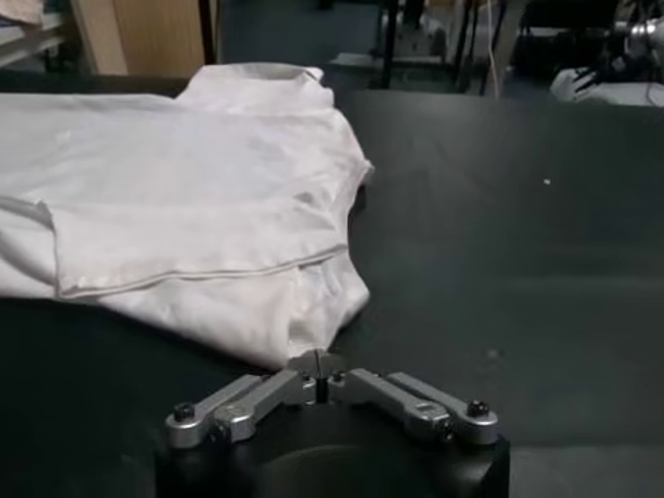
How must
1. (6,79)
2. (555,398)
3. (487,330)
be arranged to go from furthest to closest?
(6,79) → (487,330) → (555,398)

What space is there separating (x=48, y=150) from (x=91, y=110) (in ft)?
0.34

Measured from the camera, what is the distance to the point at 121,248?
0.937 ft

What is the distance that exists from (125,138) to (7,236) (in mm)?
185

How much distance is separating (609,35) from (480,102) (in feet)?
3.43

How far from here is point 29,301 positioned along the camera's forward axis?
0.27 meters

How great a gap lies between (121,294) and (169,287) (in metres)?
0.03

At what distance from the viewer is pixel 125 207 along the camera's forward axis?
0.33m

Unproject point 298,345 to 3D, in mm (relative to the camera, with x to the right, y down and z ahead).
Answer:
(-20, 57, 260)

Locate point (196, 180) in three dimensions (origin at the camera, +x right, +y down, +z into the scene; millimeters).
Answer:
(-115, -58, 369)

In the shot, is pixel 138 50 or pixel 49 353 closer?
pixel 49 353

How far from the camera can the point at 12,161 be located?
0.39 meters

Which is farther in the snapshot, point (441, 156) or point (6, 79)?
point (6, 79)

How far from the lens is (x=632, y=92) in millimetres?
2304

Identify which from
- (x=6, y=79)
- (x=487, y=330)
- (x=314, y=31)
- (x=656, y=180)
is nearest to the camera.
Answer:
(x=487, y=330)

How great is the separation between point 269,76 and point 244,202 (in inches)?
11.92

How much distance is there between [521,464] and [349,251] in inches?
6.60

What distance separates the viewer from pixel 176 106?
49.8 cm

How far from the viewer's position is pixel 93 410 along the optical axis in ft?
0.70

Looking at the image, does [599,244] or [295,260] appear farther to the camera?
[599,244]

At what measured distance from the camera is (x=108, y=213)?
12.59 inches

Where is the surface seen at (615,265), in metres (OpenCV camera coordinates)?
(0.195, 0.012, 0.322)

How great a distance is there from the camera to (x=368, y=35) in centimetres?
410.4
